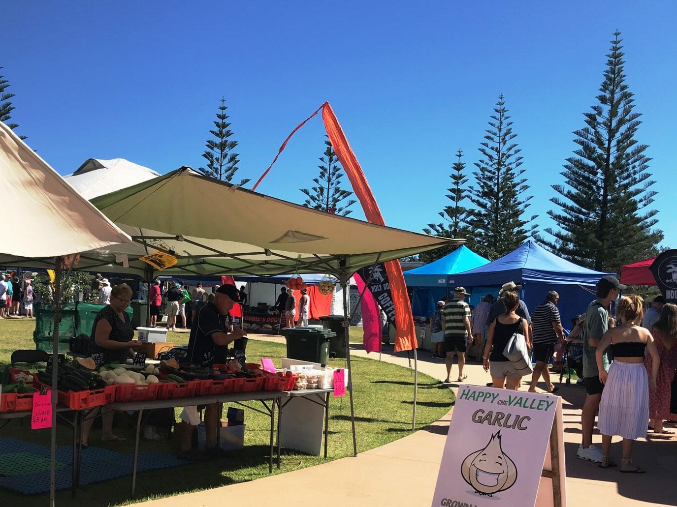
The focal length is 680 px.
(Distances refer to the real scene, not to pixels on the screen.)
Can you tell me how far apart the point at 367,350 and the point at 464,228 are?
29.6 metres

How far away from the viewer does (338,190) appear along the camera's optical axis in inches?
1567

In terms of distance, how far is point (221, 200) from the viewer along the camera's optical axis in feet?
16.6

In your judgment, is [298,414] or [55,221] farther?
[298,414]

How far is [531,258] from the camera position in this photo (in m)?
15.6

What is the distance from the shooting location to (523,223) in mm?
37876

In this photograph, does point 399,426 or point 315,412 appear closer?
point 315,412

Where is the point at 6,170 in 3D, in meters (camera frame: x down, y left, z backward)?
(-0.40, 1.60, -3.15)

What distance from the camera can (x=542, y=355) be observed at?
9.76 meters

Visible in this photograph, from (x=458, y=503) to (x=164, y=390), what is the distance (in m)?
2.27

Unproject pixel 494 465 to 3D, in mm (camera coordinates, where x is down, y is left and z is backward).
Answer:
(1129, -821, -3670)

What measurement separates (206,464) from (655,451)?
14.6 ft

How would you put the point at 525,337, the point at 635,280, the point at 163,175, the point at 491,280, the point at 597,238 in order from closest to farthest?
the point at 163,175
the point at 525,337
the point at 635,280
the point at 491,280
the point at 597,238

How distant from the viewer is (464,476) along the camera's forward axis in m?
3.73

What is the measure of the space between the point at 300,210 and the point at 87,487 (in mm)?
2591

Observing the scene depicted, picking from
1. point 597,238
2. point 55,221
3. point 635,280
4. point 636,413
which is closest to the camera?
point 55,221

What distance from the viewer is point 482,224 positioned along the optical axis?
125ft

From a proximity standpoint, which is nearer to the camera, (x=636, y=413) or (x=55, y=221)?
(x=55, y=221)

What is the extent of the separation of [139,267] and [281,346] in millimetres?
9112

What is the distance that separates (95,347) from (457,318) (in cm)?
636

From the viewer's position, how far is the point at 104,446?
244 inches

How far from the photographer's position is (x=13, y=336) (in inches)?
655

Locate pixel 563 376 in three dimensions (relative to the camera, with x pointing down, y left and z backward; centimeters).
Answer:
(240, -434, -1352)
